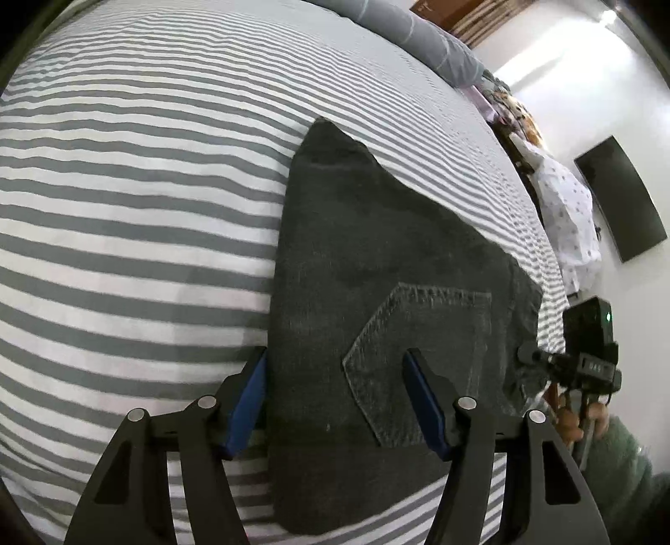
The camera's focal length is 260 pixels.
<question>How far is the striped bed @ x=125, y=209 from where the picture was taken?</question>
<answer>About 0.094 metres from the camera.</answer>
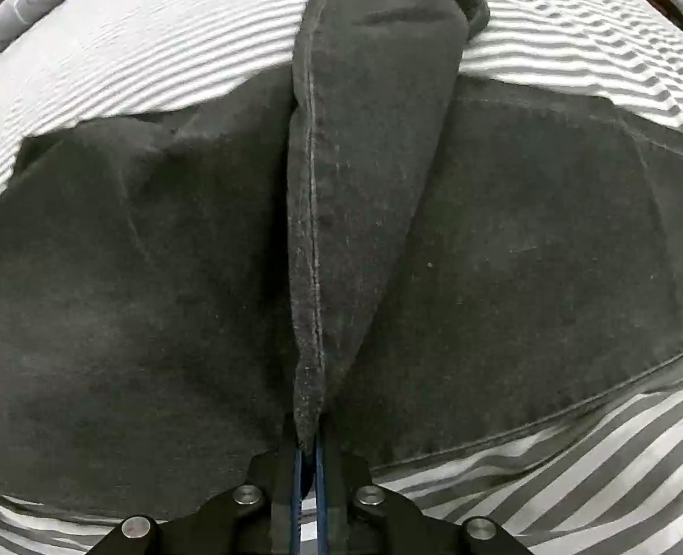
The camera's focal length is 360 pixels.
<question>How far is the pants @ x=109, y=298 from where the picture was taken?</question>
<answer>About 0.134 metres from the camera.</answer>
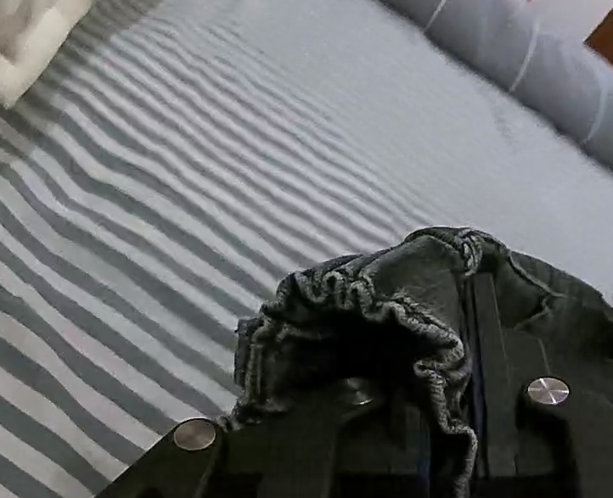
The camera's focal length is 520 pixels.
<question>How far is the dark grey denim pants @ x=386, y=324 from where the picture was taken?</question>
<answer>About 0.103 metres from the camera.</answer>
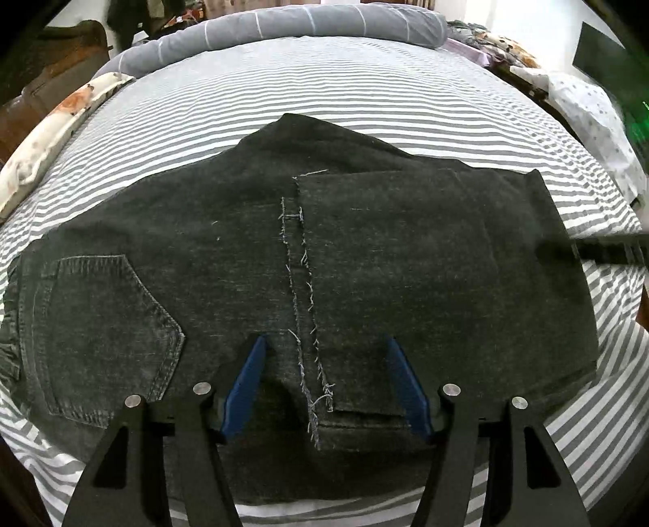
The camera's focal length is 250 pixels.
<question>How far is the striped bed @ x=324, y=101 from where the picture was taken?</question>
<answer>About 0.240 metres from the camera.</answer>
